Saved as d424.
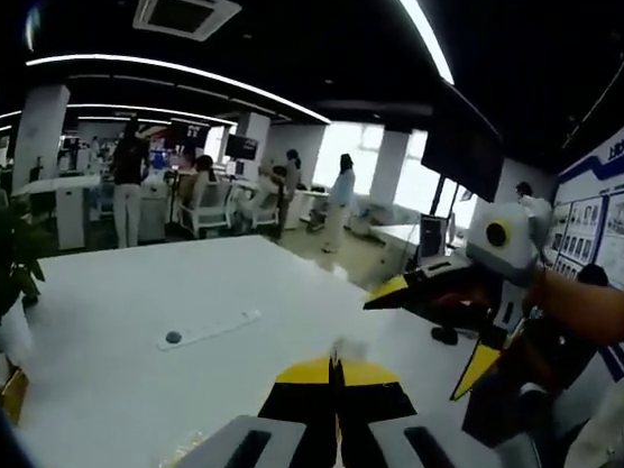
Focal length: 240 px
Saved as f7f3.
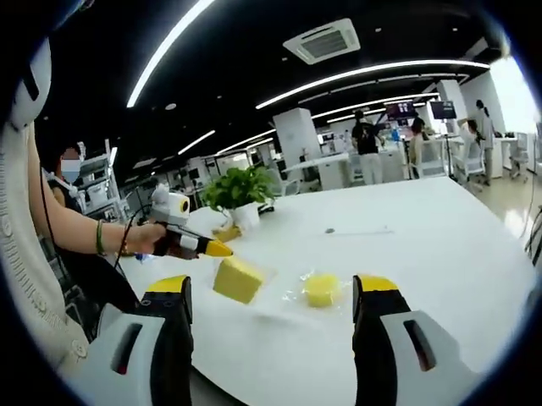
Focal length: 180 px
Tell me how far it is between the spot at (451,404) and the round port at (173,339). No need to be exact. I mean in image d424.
That's roughly 653 mm.
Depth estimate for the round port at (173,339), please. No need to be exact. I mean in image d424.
Its depth is about 436 mm.
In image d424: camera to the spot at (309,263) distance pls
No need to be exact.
Approximately 1058 mm.
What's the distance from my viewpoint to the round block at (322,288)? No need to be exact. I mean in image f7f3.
Somewhere near 328 mm.
